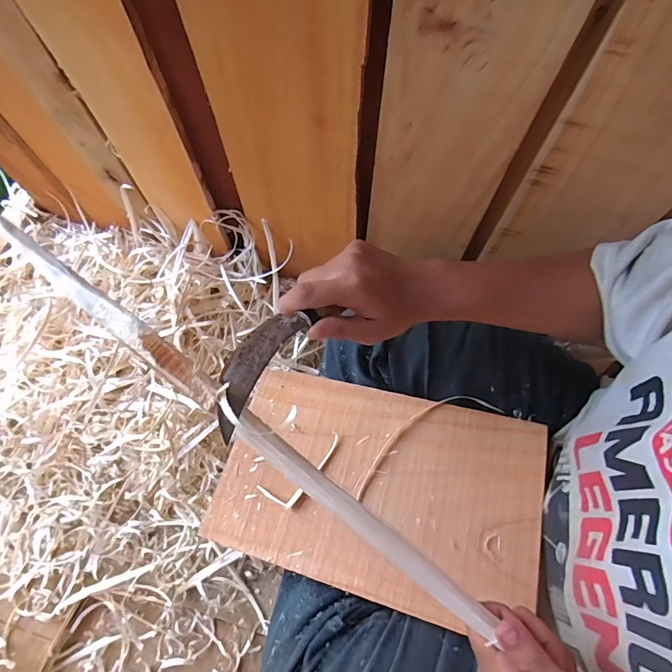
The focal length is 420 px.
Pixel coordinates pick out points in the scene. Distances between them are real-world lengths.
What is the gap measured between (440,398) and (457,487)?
95 millimetres

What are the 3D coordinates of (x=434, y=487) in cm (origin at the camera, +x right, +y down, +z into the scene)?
(10.0, 15.3, 43.1)

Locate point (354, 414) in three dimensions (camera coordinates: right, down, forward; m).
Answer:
(0.021, 0.089, 0.482)

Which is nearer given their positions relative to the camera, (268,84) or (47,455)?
(268,84)

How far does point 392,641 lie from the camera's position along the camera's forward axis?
382mm

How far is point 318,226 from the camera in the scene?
575mm

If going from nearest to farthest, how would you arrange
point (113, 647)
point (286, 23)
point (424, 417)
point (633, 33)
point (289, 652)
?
1. point (633, 33)
2. point (286, 23)
3. point (289, 652)
4. point (424, 417)
5. point (113, 647)

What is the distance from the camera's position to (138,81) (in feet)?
1.442

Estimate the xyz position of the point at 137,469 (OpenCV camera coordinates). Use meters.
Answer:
(-0.289, 0.195, 0.618)

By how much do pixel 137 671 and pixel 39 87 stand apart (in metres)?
0.726

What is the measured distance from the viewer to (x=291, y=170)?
0.496 metres

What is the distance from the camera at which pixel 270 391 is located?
515 millimetres

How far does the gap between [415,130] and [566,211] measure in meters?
0.178

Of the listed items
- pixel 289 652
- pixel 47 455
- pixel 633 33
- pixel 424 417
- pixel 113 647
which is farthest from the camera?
pixel 47 455

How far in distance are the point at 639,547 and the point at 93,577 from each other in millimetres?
627

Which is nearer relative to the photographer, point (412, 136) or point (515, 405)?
point (412, 136)

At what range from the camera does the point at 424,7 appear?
0.304m

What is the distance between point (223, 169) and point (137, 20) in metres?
0.191

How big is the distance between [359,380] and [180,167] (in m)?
0.363

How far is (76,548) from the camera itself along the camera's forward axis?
587 mm

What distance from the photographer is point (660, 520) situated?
0.270m

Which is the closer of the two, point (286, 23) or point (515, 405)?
point (286, 23)

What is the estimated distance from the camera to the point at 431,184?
459 mm
